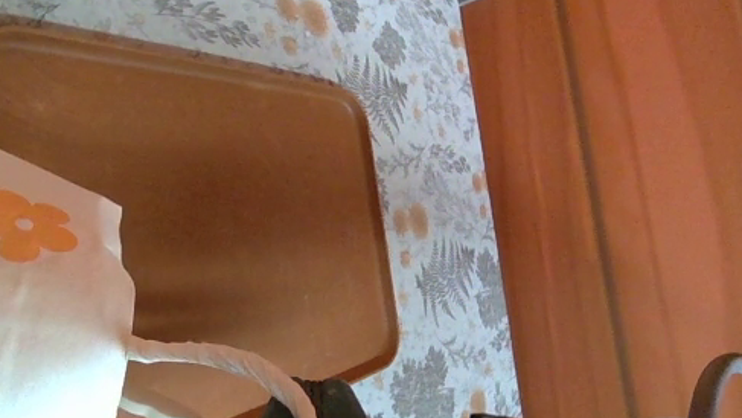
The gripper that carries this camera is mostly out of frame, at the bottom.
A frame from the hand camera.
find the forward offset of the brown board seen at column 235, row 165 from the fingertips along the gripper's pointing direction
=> 357 mm forward.
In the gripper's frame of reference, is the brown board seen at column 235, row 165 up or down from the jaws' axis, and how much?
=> The gripper should go 109 mm down.
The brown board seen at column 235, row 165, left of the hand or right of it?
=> Hmm, left.
